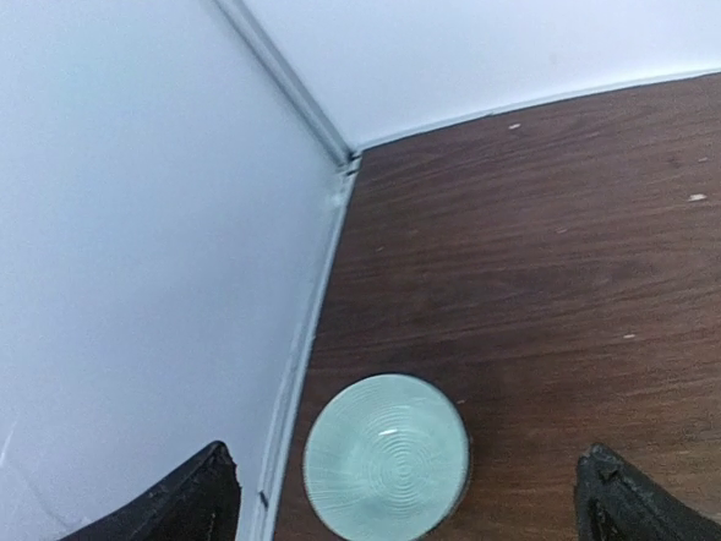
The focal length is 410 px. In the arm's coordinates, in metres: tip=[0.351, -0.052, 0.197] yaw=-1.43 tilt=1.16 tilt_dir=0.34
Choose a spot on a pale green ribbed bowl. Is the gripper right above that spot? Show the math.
Pale green ribbed bowl: pixel (386, 449)
Where the gripper would land: (522, 511)
Error right in the image ≈ -0.082 m
Error up in the image ≈ 0.047 m
Image right, in the arm's axes = (cos(yaw), sin(yaw)) = (cos(-1.43), sin(-1.43)) = (0.140, -0.990)
Image up, in the arm's axes = (-sin(yaw), cos(yaw)) = (0.990, 0.140)
Move = error right · image right + error up · image up = -0.082 · (0.140, -0.990) + 0.047 · (0.990, 0.140) = (0.035, 0.088) m
Target = tip + move = (0.351, -0.052) + (0.035, 0.088) = (0.386, 0.036) m
Length of the move = √(0.035² + 0.088²) = 0.095 m
Lined up (within 0.02 m)? 0.095 ≥ 0.02, so no
